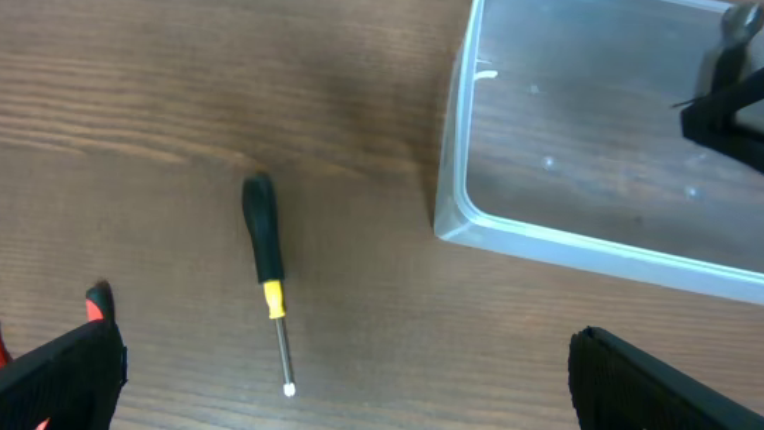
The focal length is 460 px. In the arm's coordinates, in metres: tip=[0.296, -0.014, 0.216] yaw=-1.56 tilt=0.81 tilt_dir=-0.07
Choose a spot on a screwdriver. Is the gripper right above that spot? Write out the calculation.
Screwdriver: at (258, 200)
Where the gripper would land: (316, 354)
Offset right in the image ≈ -0.045 m
Offset up in the image ≈ 0.102 m
Image right, in the arm's axes = (cos(yaw), sin(yaw)) = (cos(-1.56), sin(-1.56)) = (0.011, -1.000)
Image up, in the arm's axes = (-sin(yaw), cos(yaw)) = (1.000, 0.011)
Move = offset right × image right + offset up × image up = -0.045 × (0.011, -1.000) + 0.102 × (1.000, 0.011) = (0.102, 0.046) m
Target = tip + move = (0.296, -0.014) + (0.102, 0.046) = (0.398, 0.032) m
Distance to move = √(0.102² + 0.046²) = 0.112 m
Lined up (within 0.02 m)? 0.112 ≥ 0.02, so no
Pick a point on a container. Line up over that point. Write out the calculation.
Container: at (581, 189)
Where the gripper would land: (316, 354)
Offset right in the image ≈ 0.202 m
Offset up in the image ≈ 0.124 m
Image right, in the arm's axes = (cos(yaw), sin(yaw)) = (cos(-1.56), sin(-1.56)) = (0.011, -1.000)
Image up, in the arm's axes = (-sin(yaw), cos(yaw)) = (1.000, 0.011)
Move = offset right × image right + offset up × image up = 0.202 × (0.011, -1.000) + 0.124 × (1.000, 0.011) = (0.126, -0.201) m
Target = tip + move = (0.296, -0.014) + (0.126, -0.201) = (0.422, -0.215) m
Distance to move = √(0.126² + (-0.201)²) = 0.237 m
Lined up before moving (within 0.02 m)? 0.237 ≥ 0.02, so no
